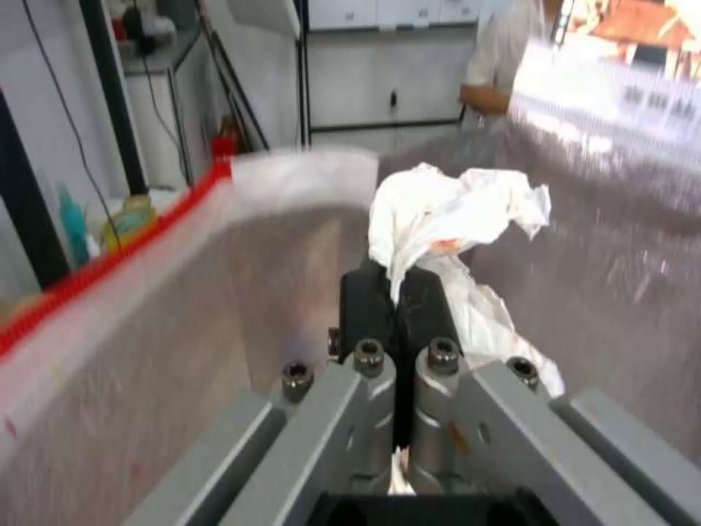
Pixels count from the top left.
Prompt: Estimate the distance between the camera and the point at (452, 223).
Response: About 5.2 in from the camera.

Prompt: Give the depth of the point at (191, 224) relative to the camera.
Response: Its depth is about 7.6 in.

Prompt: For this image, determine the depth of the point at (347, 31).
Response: Somewhere near 99.3 in.

